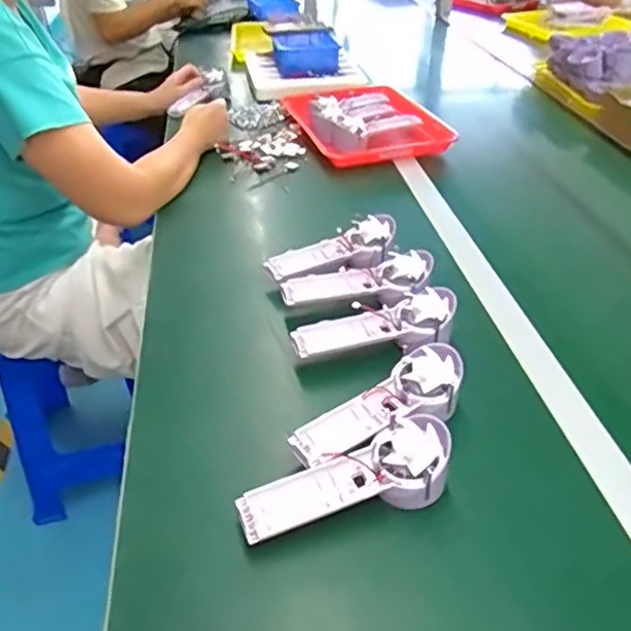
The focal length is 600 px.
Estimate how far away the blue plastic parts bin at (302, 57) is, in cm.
132.8
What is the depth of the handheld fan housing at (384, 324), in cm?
64.3
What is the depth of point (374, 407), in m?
0.527
